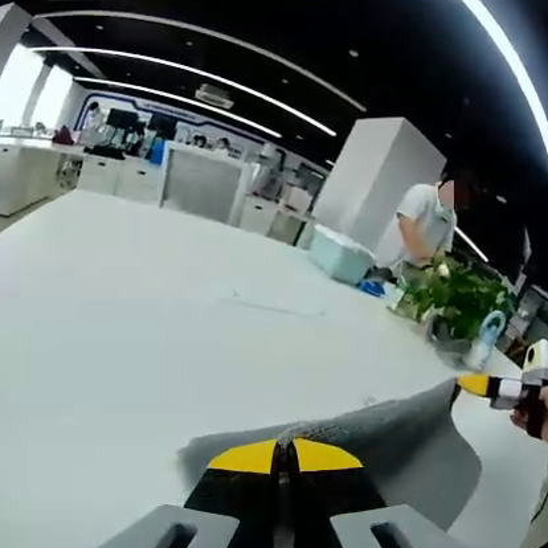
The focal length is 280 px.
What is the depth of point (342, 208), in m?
3.493
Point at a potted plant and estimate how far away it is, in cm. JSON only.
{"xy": [454, 298], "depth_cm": 77.7}
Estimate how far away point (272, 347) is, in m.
0.402
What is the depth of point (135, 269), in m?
0.420
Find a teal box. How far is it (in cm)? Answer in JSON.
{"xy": [340, 253], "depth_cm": 90.8}
